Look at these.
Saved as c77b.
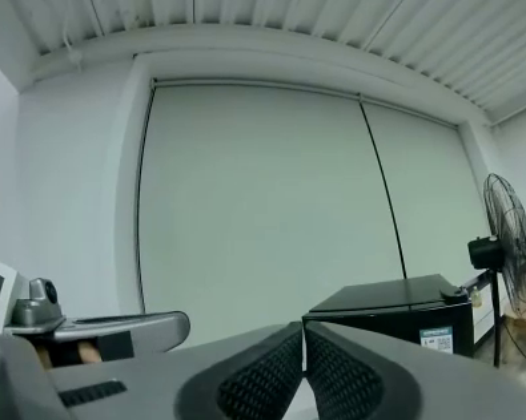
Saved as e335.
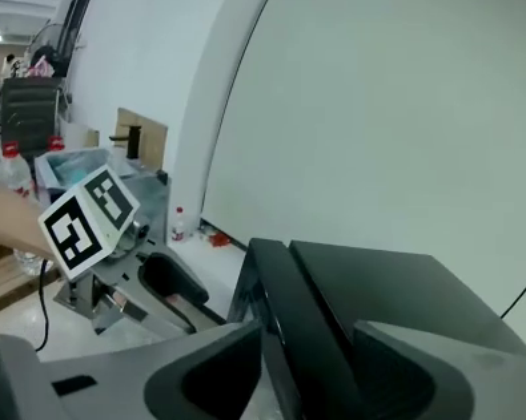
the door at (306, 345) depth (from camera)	0.1 m
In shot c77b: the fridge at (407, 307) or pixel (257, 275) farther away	pixel (257, 275)
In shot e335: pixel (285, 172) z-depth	0.9 m
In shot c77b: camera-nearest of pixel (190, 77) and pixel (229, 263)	pixel (229, 263)
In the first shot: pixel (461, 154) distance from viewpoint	1.8 m
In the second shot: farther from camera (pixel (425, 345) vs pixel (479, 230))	pixel (479, 230)
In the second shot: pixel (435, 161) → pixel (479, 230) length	0.4 m
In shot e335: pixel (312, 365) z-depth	0.1 m
